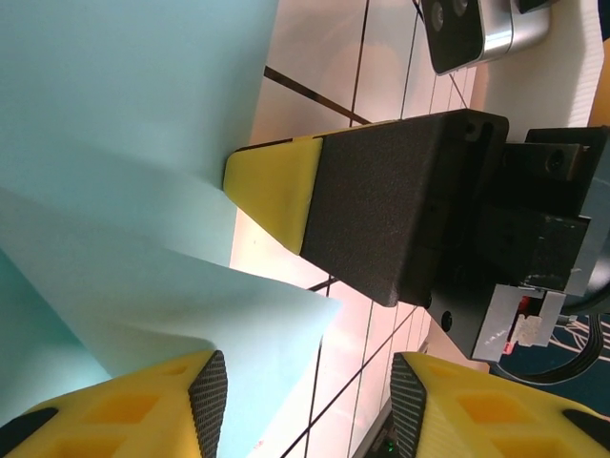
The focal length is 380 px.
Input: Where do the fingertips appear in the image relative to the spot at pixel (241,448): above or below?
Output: above
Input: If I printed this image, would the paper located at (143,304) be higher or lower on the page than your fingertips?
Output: higher
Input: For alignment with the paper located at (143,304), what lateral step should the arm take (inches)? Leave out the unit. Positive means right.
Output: -1.9
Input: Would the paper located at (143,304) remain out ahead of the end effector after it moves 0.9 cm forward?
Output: yes
